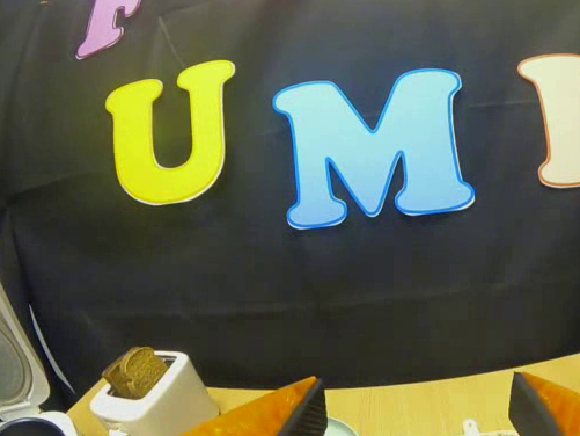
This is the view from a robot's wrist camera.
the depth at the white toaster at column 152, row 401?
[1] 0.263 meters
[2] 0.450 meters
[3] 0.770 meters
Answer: [2]
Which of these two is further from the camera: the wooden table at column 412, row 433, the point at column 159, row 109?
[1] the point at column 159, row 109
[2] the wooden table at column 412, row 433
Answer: [1]
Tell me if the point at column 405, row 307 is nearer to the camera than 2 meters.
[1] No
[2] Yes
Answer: [2]
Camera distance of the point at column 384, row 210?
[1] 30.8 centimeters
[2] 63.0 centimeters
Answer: [2]
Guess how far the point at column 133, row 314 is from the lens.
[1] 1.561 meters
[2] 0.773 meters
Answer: [2]
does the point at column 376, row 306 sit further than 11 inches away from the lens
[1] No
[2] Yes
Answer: [2]
